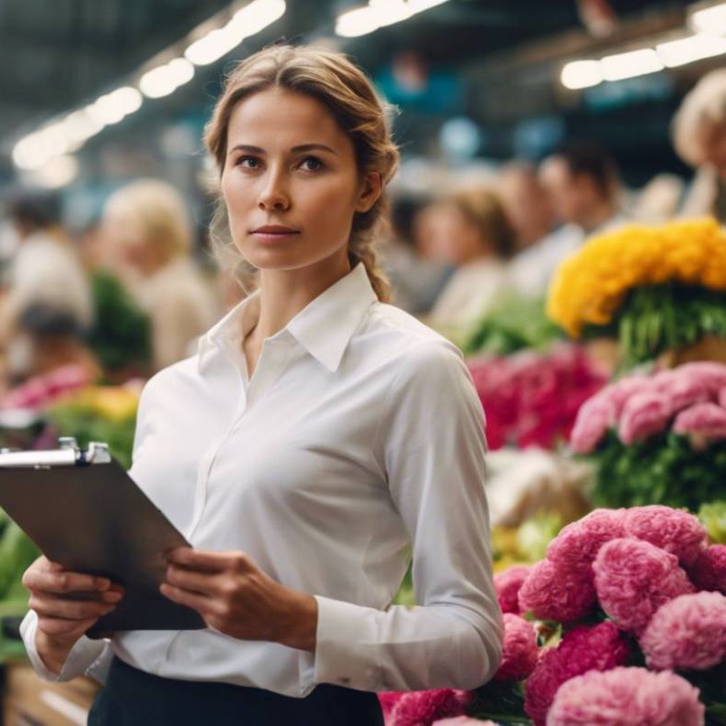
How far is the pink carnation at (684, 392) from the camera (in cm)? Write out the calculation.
Opposite edges: (665, 403), (717, 386)
Actual span ≈ 11.8 cm
Apparent span = √((717 - 665)² + (403 - 386)²) = 55 px
Focal length ≈ 1190 px
Distance = focal length · actual span / apparent span = 1190 · 11.8 / 55 = 255.3 cm
